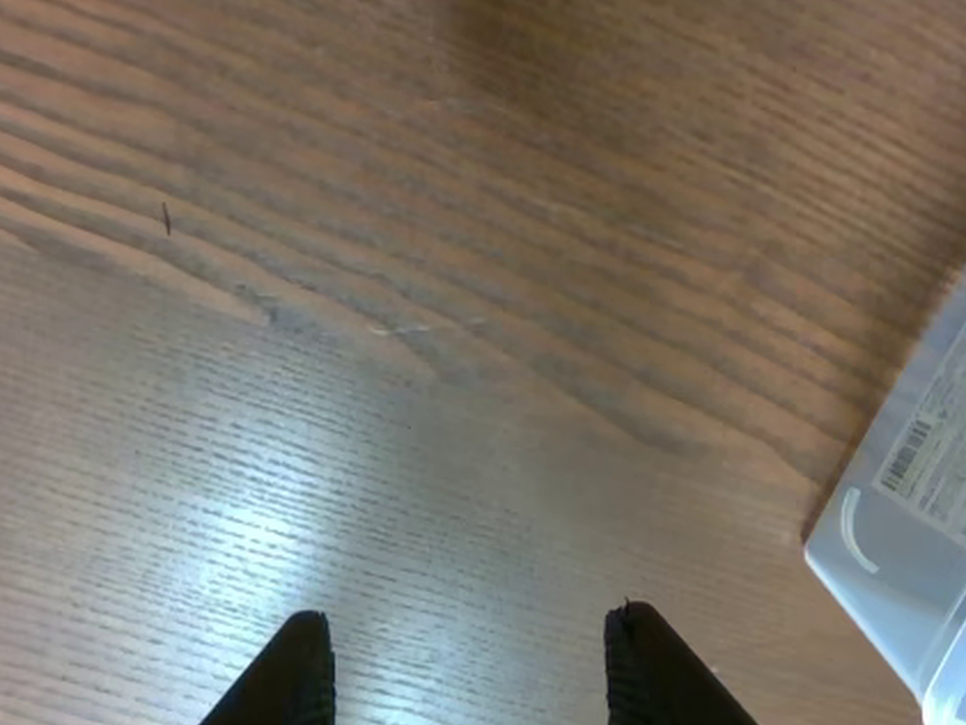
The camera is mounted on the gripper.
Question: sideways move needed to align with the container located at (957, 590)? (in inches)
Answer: Just about 5.0 in right.

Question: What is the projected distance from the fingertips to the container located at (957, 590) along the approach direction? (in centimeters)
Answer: About 9.1 cm along the axis.

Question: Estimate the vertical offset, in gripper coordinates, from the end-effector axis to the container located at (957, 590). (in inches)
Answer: Go 2.9 in down.

